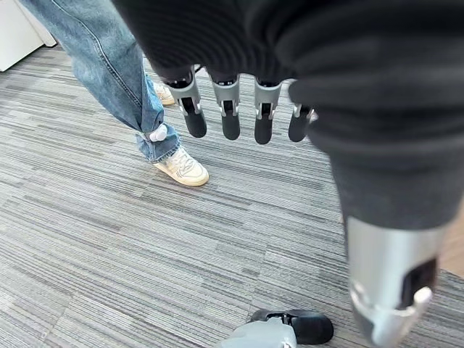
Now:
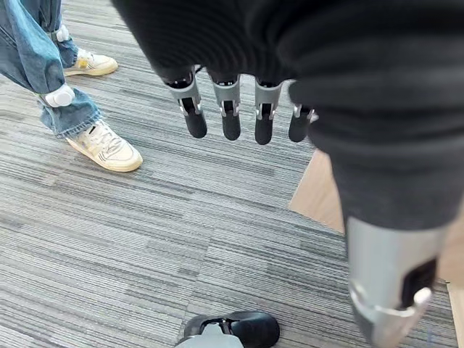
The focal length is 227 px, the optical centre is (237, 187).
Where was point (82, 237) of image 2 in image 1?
[166, 239]
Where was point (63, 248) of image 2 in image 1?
[152, 247]
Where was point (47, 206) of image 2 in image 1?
[138, 213]
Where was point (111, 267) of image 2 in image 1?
[189, 264]
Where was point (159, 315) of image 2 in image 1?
[229, 306]
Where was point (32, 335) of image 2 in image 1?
[132, 315]
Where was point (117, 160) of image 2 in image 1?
[190, 177]
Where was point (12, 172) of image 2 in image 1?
[109, 186]
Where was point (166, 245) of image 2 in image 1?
[231, 248]
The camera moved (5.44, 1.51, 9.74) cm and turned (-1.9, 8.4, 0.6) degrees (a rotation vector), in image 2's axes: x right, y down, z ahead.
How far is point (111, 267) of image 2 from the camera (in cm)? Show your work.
Same point in image 1: (189, 264)
Lens distortion: small
Corrected for the turn = (189, 264) rotated by (1.9, -8.4, -0.6) degrees = (154, 259)
Disparity in x = 154 - 111 = 43 px
Pixels from centre = 154 - 237 = -83 px
Depth = (focal length * move right - pixels from centre * move ahead) / disparity = (227 * 5.44 - (-83) * 9.74) / 43 = (1234.88 - (-808.42)) / 43 = 2043.3 / 43 = 47.5 cm
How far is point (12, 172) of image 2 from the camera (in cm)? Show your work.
Same point in image 1: (109, 186)
Lens distortion: small
Corrected for the turn = (109, 186) rotated by (1.9, -8.4, -0.6) degrees = (61, 180)
Disparity in x = 61 - 12 = 49 px
Pixels from centre = 61 - 237 = -176 px
Depth = (focal length * move right - pixels from centre * move ahead) / disparity = (227 * 5.44 - (-176) * 9.74) / 49 = (1234.88 - (-1714.24)) / 49 = 2949.12 / 49 = 60.2 cm
